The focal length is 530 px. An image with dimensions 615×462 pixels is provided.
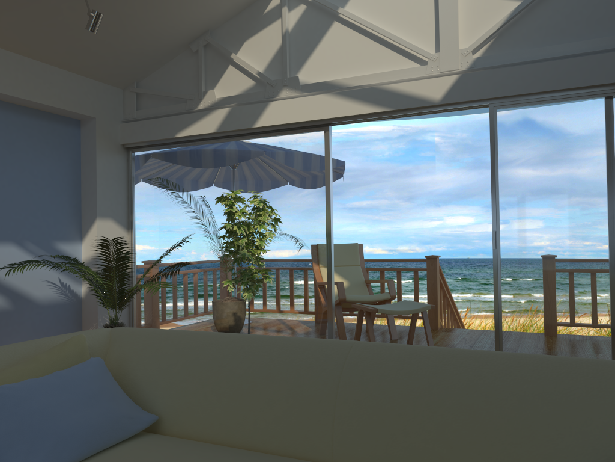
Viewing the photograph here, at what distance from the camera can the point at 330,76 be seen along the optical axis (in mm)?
4417

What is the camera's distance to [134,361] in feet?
6.75

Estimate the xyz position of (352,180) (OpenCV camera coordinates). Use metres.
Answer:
(0.91, -1.02, 10.74)

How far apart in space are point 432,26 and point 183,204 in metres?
2.70

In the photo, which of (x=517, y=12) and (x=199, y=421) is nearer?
(x=199, y=421)

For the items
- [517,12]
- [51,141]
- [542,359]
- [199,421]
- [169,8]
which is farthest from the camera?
[51,141]

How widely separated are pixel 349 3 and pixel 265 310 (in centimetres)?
267

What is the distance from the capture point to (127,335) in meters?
2.20

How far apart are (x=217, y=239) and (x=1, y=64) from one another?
87.1 inches

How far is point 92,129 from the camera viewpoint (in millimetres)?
5018

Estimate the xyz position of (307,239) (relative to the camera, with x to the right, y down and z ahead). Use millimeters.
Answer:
(3, 74, 4515)

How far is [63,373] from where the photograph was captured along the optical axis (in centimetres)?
178

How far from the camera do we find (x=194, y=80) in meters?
5.01

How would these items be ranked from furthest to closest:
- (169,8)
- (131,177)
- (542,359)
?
(131,177) → (169,8) → (542,359)

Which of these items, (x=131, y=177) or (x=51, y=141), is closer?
(x=51, y=141)

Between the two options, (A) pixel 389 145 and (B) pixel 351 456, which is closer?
(B) pixel 351 456

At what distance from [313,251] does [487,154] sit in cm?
679

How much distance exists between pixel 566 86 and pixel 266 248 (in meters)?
2.62

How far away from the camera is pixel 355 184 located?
1073cm

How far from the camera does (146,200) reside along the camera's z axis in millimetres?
5275

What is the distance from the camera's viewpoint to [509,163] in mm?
3786

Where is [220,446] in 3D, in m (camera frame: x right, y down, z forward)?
(-0.29, 0.71, 1.77)

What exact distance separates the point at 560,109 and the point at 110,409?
336 cm
